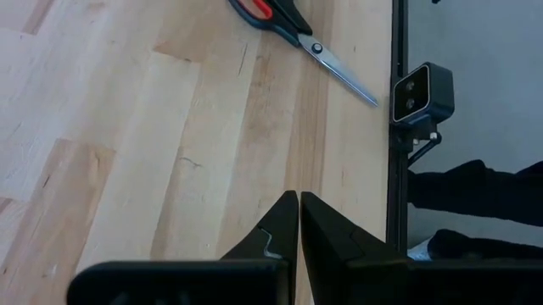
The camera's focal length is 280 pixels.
| deeper object, pixel column 69, row 151 vs pixel column 337, row 23 | pixel column 337, row 23 |
| straight-line distance pixel column 156, row 84 to pixel column 337, row 23 | 19 cm |
| range offset pixel column 485, row 152 behind pixel column 211, row 180 | 85 cm |
| distance pixel column 523, row 101 to pixel column 485, row 152 | 34 cm |
| nearer to lens (pixel column 156, row 84 / pixel column 307, row 52) | pixel column 156, row 84 |
| pixel column 523, row 101 camera depth | 117 cm |
